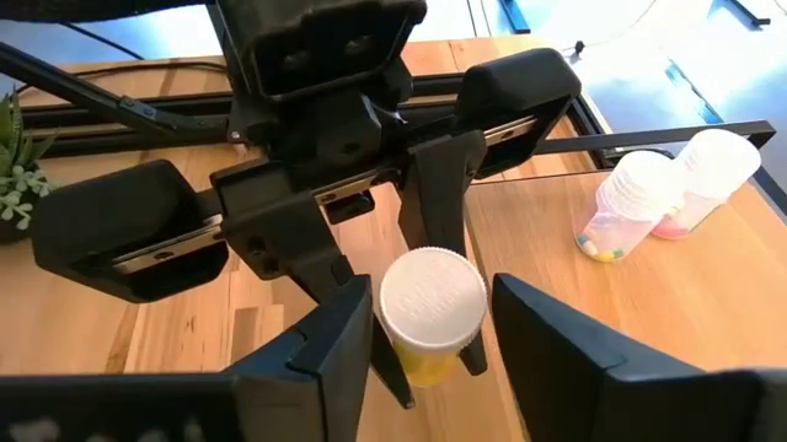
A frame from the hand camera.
### x, y, z in cm of the bottle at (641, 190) relative to the camera (x right, y down, z forward)?
(11.5, -1.4, 19.0)

